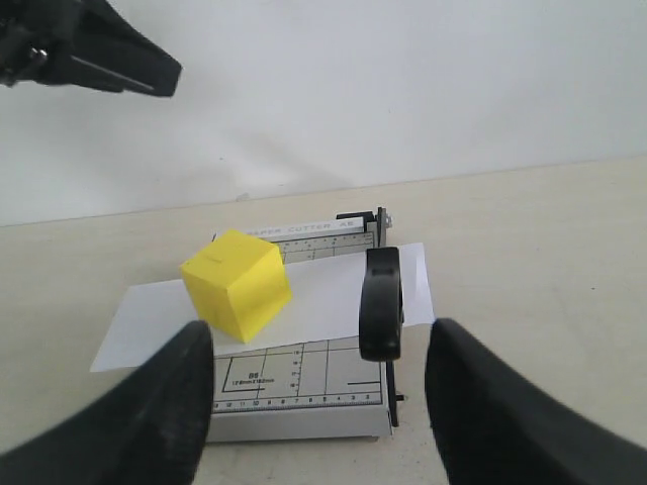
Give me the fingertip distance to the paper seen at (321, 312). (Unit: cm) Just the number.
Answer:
30.6
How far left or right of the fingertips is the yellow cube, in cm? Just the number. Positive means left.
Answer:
6.2
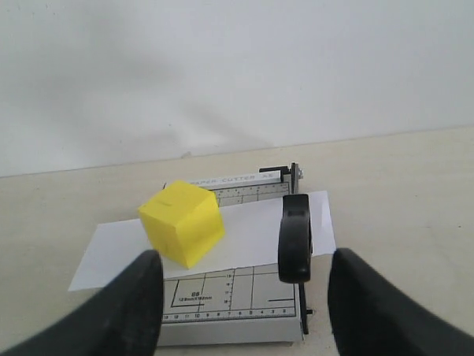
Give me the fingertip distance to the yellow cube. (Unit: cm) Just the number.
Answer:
27.1
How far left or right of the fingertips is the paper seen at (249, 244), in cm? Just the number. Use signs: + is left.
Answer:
-0.6
